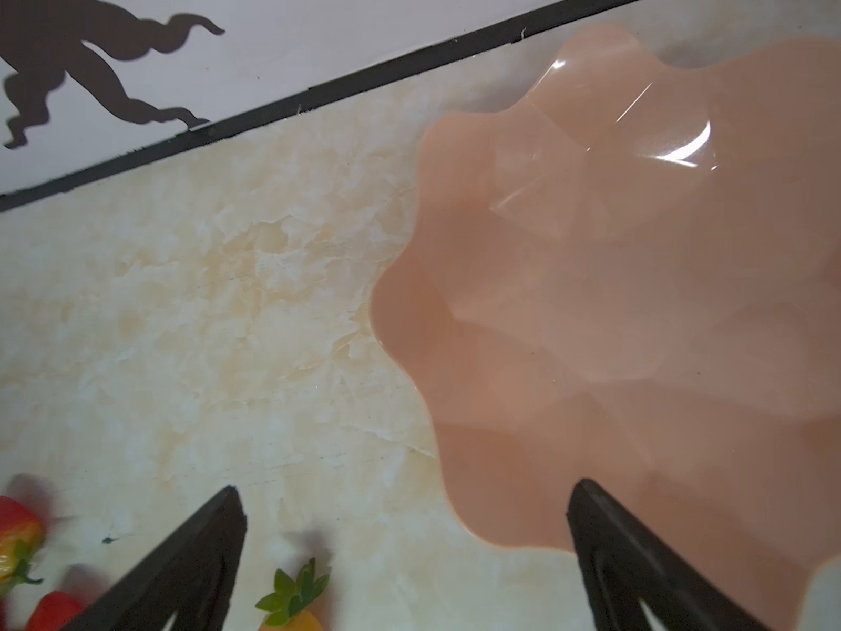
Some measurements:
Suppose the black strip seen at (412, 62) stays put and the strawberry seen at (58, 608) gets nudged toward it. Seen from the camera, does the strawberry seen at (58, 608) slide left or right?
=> Right.
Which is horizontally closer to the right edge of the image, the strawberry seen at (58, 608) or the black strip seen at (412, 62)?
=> The black strip.
